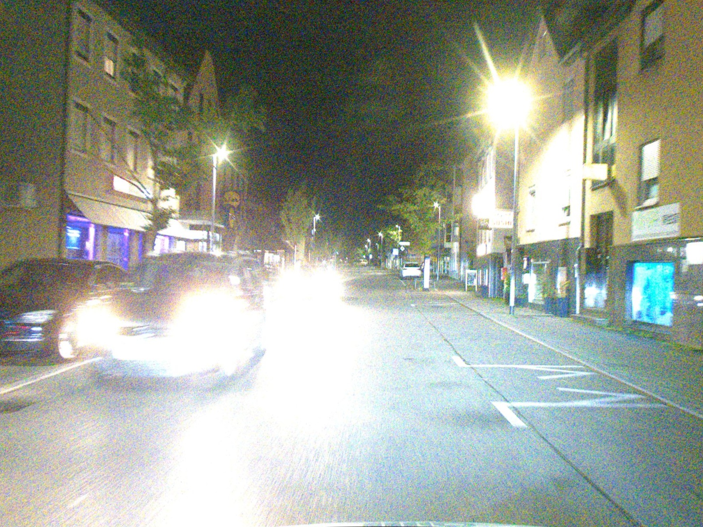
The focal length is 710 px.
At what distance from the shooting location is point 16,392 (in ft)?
27.7

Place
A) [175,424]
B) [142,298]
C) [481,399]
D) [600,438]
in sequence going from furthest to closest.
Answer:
[142,298] > [481,399] > [175,424] > [600,438]

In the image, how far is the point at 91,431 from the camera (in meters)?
6.71

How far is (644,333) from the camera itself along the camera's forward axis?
1559 cm

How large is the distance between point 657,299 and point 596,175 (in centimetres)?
362

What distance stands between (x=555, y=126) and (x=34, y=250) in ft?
54.6

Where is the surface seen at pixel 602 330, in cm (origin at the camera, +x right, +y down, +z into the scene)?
(597, 152, 1665)

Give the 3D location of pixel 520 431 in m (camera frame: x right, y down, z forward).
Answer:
(1.60, 1.52, 6.67)

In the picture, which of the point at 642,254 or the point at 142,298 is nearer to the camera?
the point at 142,298

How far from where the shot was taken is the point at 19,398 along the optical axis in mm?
8170

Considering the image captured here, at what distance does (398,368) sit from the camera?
1070cm

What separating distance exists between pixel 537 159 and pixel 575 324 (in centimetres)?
838

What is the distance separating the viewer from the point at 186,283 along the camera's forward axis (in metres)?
11.2

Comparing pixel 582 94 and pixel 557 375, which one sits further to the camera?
pixel 582 94

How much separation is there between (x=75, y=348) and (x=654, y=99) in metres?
12.9

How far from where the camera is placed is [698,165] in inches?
537

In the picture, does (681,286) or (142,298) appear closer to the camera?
(142,298)

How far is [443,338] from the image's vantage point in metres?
14.8

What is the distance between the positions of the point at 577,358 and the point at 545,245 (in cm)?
1233

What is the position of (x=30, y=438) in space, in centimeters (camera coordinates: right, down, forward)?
(-279, 145, 630)

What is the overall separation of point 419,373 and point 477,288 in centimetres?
2880

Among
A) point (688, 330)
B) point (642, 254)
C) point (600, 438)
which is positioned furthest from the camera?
point (642, 254)

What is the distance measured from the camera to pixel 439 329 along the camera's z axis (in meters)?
17.1
